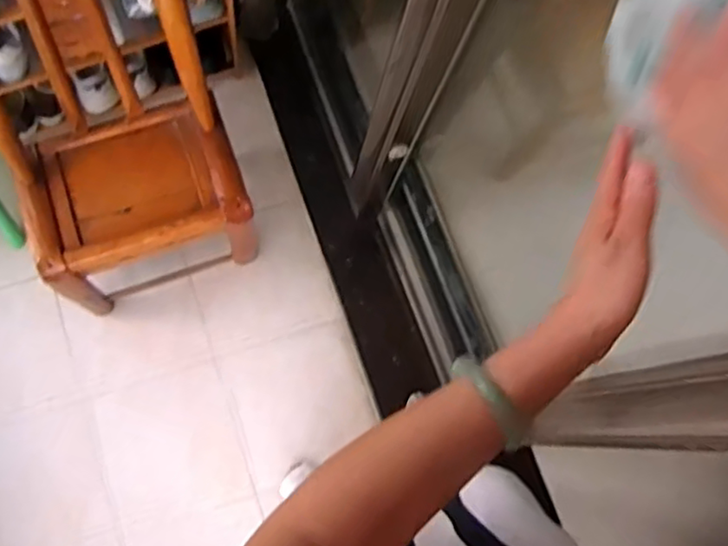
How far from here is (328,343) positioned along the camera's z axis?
1403 millimetres

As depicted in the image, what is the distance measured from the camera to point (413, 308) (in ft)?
4.559

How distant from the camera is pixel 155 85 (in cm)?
147.6

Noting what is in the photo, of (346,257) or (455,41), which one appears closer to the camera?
(455,41)

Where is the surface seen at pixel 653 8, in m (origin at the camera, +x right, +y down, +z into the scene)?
(0.201, -0.186, 0.498)

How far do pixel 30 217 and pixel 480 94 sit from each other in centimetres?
99.2

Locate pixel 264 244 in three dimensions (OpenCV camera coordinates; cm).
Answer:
(-23.3, -6.4, 147.4)

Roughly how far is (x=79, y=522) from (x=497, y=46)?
1.344 m

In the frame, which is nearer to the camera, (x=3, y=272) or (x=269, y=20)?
(x=3, y=272)

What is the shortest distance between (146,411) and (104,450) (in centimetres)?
11.9

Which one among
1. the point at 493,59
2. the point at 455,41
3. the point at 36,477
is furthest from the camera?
the point at 493,59

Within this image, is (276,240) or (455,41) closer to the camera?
(455,41)

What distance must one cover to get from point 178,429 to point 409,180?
713 mm

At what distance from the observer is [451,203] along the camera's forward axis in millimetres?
1606

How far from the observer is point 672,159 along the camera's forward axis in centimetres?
45.3

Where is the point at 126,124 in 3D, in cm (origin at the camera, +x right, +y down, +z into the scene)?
(-43.0, -26.7, 113.0)

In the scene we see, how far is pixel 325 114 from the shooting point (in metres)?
1.525

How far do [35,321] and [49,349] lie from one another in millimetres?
73

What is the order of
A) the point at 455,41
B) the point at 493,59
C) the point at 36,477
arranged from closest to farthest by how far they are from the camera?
the point at 455,41 → the point at 36,477 → the point at 493,59

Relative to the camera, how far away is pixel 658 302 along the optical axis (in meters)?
1.022

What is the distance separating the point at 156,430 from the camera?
4.429 feet

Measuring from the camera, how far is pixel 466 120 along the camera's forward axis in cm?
156.1

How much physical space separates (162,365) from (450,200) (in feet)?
2.556
